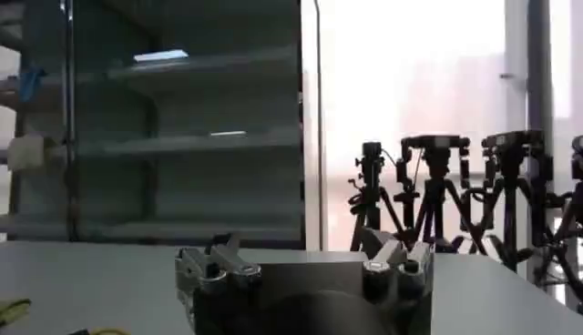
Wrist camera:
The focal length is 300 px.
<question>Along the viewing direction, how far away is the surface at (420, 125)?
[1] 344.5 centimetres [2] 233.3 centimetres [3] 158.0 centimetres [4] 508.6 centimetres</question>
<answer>3</answer>
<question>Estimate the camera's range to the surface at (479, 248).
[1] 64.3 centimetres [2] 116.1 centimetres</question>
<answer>2</answer>
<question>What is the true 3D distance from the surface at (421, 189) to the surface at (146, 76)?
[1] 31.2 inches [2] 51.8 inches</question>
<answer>2</answer>
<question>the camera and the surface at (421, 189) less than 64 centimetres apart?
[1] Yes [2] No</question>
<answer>2</answer>
